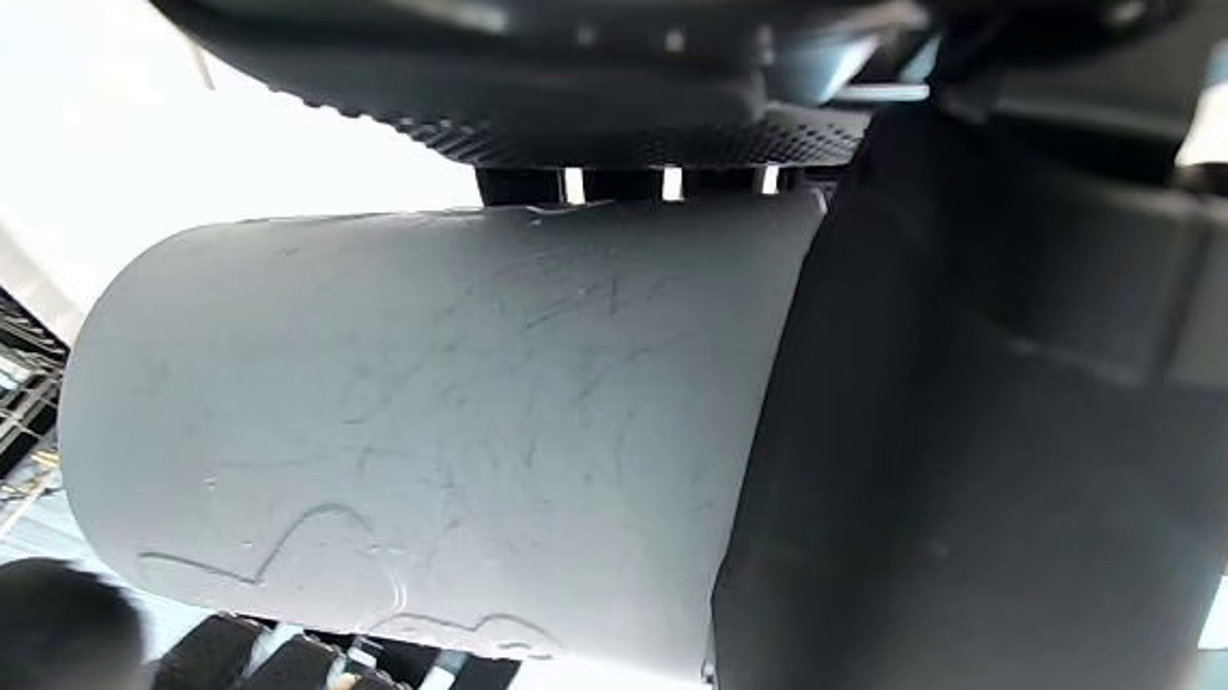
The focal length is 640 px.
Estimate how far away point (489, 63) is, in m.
0.054
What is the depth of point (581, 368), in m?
0.074
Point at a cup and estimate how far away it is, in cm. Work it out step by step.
Position in the image: (444, 426)
Edge pixels: (403, 638), (453, 213)
Span in the image = √((453 − 403)² + (638 − 213)²) = 428 px
Real span ≈ 5.7 cm
Depth = focal length × real span / span in the image = 640 × 5.7 / 428 = 8.5 cm
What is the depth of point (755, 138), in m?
0.076
